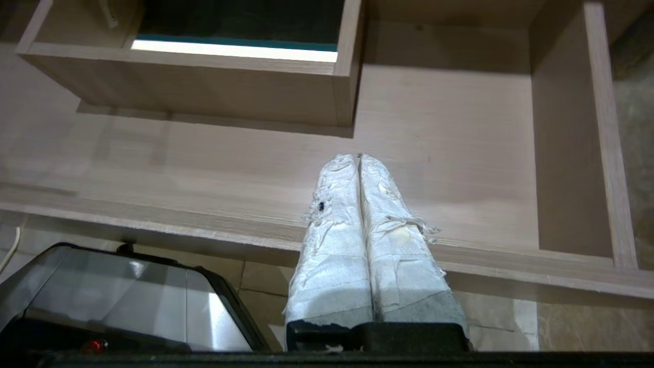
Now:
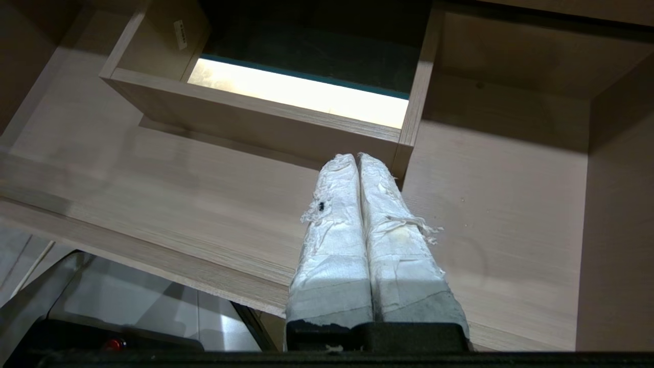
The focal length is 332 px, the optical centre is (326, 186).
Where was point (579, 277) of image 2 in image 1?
[535, 193]
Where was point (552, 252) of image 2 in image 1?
[507, 174]
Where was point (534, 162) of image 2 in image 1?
[480, 91]
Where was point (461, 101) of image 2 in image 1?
[402, 44]
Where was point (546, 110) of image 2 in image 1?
[486, 41]
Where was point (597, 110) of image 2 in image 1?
[533, 34]
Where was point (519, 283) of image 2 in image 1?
[479, 207]
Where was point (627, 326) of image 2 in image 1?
[579, 221]
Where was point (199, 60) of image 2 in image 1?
[136, 40]
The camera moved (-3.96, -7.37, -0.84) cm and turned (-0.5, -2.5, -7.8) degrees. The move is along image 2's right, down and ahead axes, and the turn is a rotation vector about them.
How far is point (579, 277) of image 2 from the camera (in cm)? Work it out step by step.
Match in image 1: (535, 193)
Lens distortion: small
With the camera's turn undone = (535, 193) rotated by (0.5, 2.5, 7.8) degrees = (553, 220)
Disparity in y = 220 − 277 = -57 px
Pixels from centre = 220 − 186 = 34 px
Depth = (focal length × move down − pixels from centre × move ahead) / disparity = (332 × (-7.37) − 34 × (-0.84)) / (-57) = (-2446.84 − (-28.56)) / (-57) = -2418.28 / (-57) = 42.4 cm
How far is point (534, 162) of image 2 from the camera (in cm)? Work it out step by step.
Match in image 1: (480, 91)
Lens distortion: small
With the camera's turn undone = (480, 91) rotated by (0.5, 2.5, 7.8) degrees = (510, 109)
Disparity in y = 109 − 162 = -53 px
Pixels from centre = 109 − 186 = -77 px
Depth = (focal length × move down − pixels from centre × move ahead) / disparity = (332 × (-7.37) − (-77) × (-0.84)) / (-53) = (-2446.84 − 64.68) / (-53) = -2511.52 / (-53) = 47.4 cm
